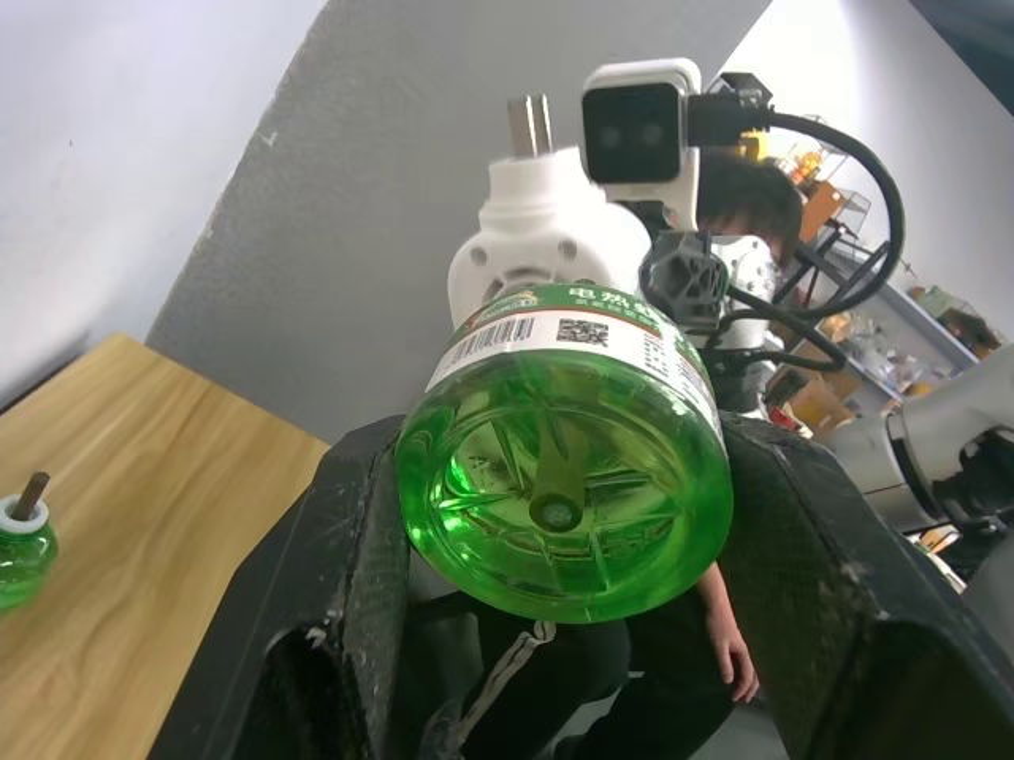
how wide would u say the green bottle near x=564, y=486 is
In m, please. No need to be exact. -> 0.04 metres, roughly.
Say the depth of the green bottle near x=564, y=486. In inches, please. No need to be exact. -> It's about 3 inches away.
